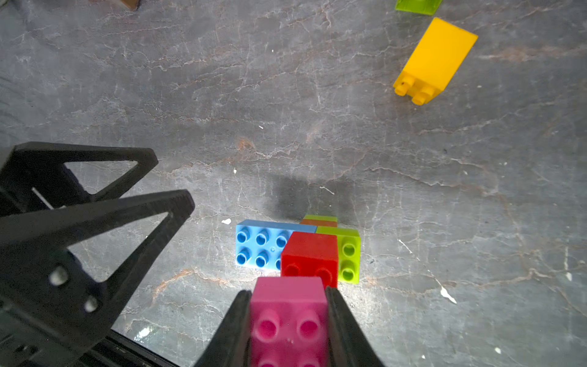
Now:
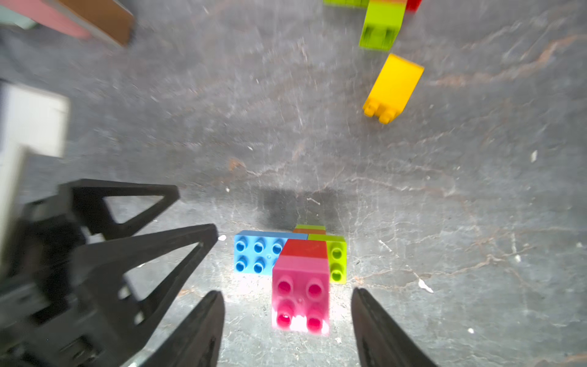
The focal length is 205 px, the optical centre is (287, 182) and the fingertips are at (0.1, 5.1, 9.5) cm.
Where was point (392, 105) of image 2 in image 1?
[431, 82]
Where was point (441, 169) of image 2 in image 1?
[483, 164]
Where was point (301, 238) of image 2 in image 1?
[308, 231]
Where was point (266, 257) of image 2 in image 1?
[269, 250]
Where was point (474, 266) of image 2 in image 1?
[511, 279]
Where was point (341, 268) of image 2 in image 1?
[353, 267]
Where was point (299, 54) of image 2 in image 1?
[322, 20]
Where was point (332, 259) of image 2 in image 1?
[343, 255]
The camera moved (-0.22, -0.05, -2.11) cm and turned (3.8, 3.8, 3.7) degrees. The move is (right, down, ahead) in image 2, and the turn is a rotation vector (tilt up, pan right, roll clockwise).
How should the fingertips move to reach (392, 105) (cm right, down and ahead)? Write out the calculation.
Same point in image 1: (431, 82)
Lens distortion: small
With the camera's turn undone = (431, 82) rotated by (-3.8, -3.8, -3.7) degrees = (402, 94)
Shift in y = 94 − 105 = -11 px
Pixels from centre = 94 − 182 = -88 px
Depth = (focal length × move down − pixels from centre × move ahead) / shift = (205 × (-0.05) − (-88) × (-2.11)) / (-11) = (-10.25 − 185.68) / (-11) = -195.93 / (-11) = 17.8 cm
Right of the camera ≈ 9.1 cm
Down from the camera ≈ -6.3 cm
From the fingertips = (right, down, depth) − fingertips = (9.1, -6.3, 17.8) − (0.1, 5.1, 9.5) = (9.0, -11.4, 8.3) cm
Between the fingers? no
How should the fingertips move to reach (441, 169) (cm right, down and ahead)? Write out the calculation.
Same point in image 1: (483, 164)
Lens distortion: small
With the camera's turn undone = (483, 164) rotated by (-3.8, -3.8, -3.7) degrees = (457, 167)
Shift in x = 457 − 441 = 16 px
Pixels from centre = 457 − 287 = 170 px
Depth = (focal length × move right − pixels from centre × move ahead) / shift = (205 × (-0.22) − 170 × (-2.11)) / 16 = (-45.1 − (-358.7)) / 16 = 313.6 / 16 = 19.6 cm
Right of the camera = (x − centre x) × depth / focal length = (441 − 287) × 19.6 / 205 = 14.7 cm
Down from the camera = (y − centre y) × depth / focal length = (169 − 182) × 19.6 / 205 = -1.2 cm
From the fingertips = (right, down, depth) − fingertips = (14.7, -1.2, 19.6) − (0.1, 5.1, 9.5) = (14.6, -6.3, 10.1) cm
Between the fingers? no
